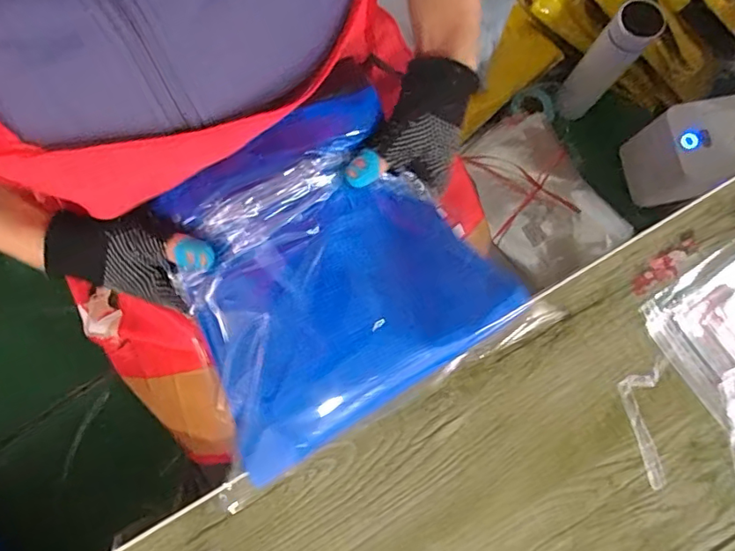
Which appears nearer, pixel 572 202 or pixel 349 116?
pixel 349 116

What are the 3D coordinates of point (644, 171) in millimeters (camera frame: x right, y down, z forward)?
(433, -164, 861)

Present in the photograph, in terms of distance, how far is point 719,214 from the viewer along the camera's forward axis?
0.444 metres

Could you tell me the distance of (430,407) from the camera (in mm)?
400

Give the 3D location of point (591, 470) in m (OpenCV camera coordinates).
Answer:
(0.166, 0.145, 0.404)

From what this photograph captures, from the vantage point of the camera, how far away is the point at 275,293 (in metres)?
0.322

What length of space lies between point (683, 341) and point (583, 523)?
157mm

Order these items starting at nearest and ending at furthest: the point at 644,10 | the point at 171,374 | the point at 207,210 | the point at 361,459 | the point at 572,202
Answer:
the point at 207,210, the point at 361,459, the point at 171,374, the point at 644,10, the point at 572,202

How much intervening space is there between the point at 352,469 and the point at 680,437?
0.244 meters

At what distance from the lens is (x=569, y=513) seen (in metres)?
0.396

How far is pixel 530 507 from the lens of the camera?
39.5 centimetres

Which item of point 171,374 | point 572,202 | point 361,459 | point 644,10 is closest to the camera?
point 361,459

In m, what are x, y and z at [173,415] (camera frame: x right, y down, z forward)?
(-0.167, 0.121, 0.438)

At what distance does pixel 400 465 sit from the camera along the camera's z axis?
39.3cm

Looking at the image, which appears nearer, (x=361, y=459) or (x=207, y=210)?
(x=207, y=210)

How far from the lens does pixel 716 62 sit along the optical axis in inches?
31.88

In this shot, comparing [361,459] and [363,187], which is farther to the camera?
[361,459]

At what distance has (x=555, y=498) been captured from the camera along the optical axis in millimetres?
398

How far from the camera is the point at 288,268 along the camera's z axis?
32.5 centimetres

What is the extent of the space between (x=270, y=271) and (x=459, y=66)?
0.195m

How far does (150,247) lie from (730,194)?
1.487 feet

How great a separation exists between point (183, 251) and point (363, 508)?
22.6cm
